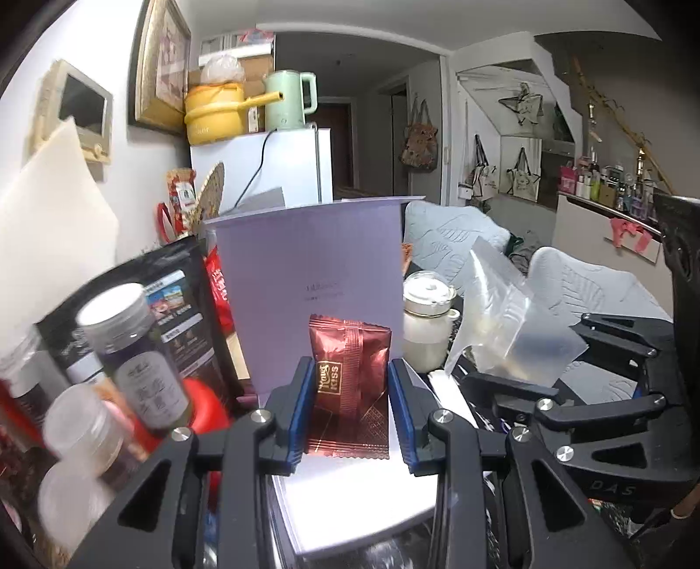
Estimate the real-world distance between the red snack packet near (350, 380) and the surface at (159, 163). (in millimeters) 875
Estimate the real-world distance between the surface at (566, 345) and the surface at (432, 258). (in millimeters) 743
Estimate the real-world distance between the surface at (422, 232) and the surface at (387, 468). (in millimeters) 741
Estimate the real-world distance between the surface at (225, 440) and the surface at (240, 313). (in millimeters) 245
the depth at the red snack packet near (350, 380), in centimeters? 11.2
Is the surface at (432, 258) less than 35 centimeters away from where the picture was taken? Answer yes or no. No.
